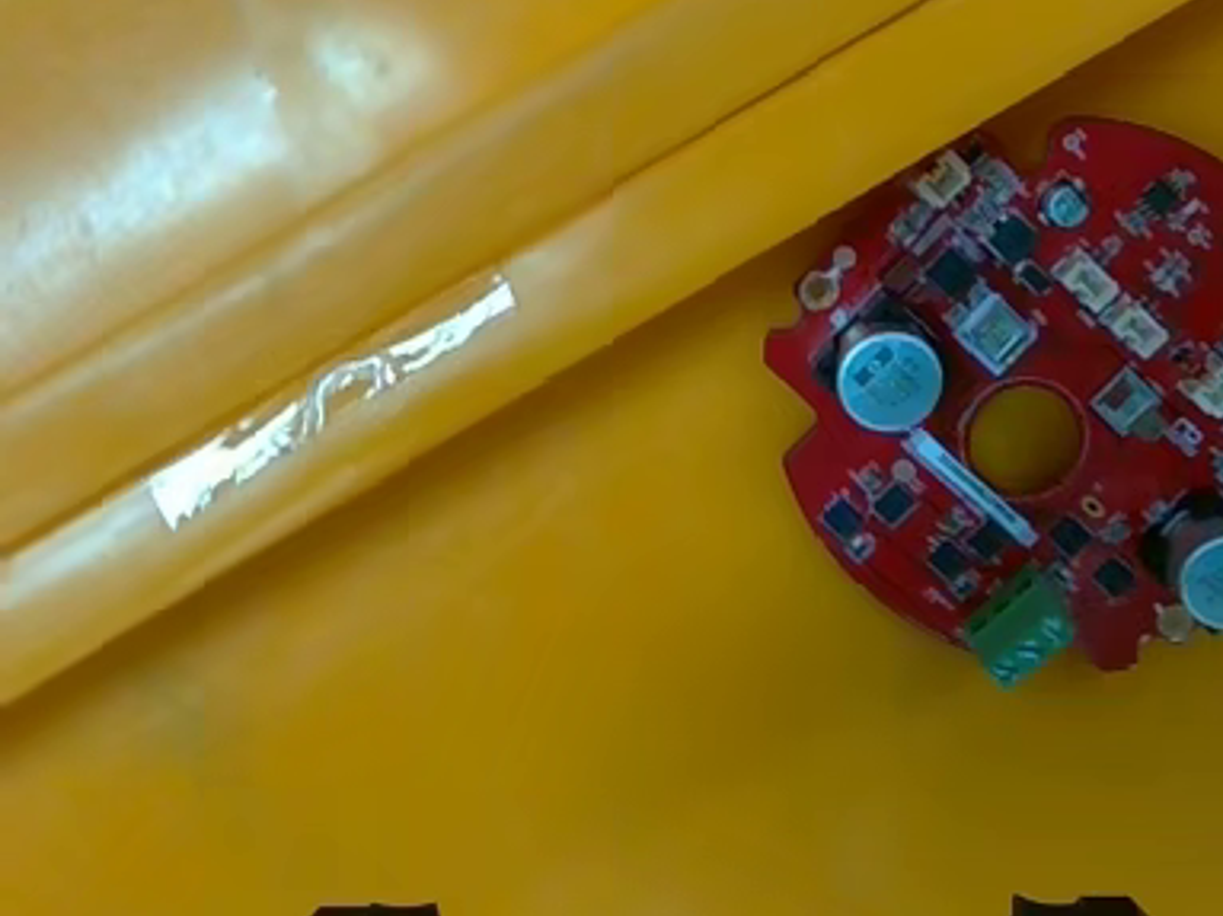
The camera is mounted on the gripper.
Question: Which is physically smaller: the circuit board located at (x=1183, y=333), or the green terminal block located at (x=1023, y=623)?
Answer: The green terminal block

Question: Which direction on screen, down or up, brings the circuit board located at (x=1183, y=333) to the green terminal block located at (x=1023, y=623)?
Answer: Down

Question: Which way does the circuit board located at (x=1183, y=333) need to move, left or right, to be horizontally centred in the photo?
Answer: Left

